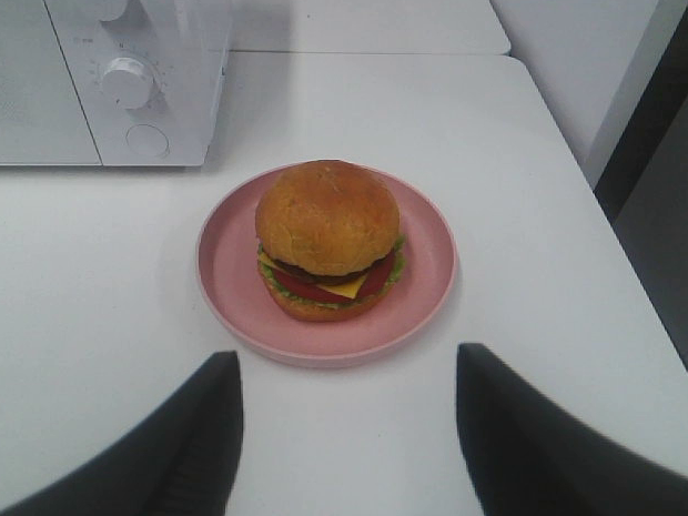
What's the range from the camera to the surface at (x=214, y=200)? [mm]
That's 516 mm.
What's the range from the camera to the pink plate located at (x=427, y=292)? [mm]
That's 438 mm.
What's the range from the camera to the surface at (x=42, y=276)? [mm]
That's 449 mm.
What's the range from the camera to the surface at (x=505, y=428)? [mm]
That's 90 mm.
